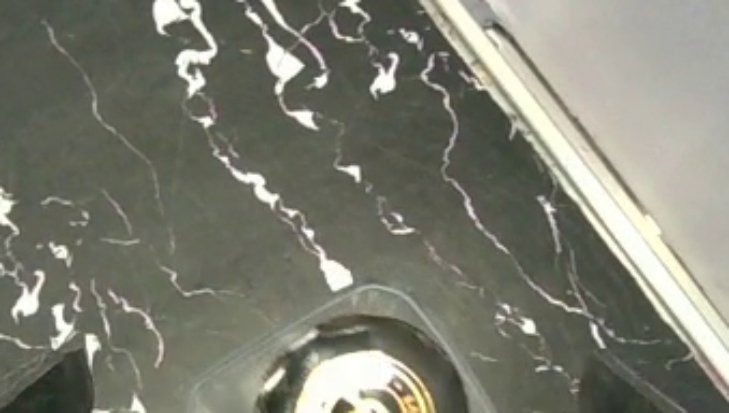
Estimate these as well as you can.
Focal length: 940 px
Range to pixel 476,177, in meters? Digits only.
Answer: 0.431
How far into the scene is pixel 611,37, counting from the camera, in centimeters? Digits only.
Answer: 40.2
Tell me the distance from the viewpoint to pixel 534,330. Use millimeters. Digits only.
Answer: 411
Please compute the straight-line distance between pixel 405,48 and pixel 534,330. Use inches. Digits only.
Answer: 5.7
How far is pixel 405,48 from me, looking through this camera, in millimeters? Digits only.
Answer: 448
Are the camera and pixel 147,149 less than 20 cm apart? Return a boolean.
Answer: False
